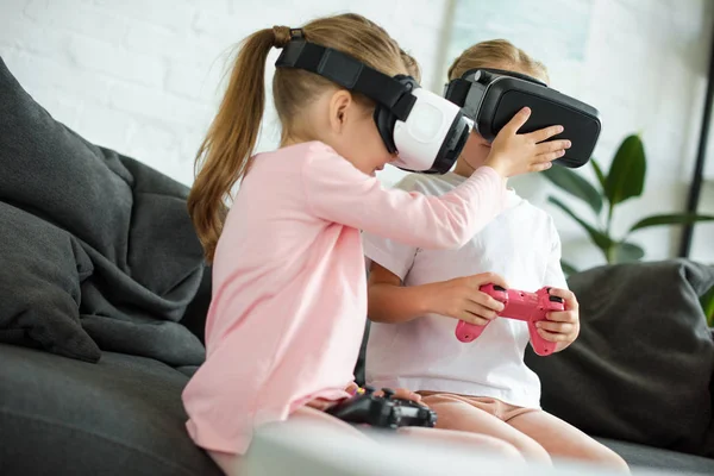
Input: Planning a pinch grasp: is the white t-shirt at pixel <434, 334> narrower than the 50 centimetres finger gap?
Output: Yes
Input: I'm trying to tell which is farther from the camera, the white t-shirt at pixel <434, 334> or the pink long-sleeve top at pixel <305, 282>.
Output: The white t-shirt
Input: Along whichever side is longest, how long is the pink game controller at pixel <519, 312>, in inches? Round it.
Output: 6 inches
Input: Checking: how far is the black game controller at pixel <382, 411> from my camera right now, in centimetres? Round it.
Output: 176 centimetres
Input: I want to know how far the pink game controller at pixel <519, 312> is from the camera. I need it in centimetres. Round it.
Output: 195 centimetres
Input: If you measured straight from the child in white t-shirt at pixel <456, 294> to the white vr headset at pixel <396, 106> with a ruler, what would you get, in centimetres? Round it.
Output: 27 centimetres
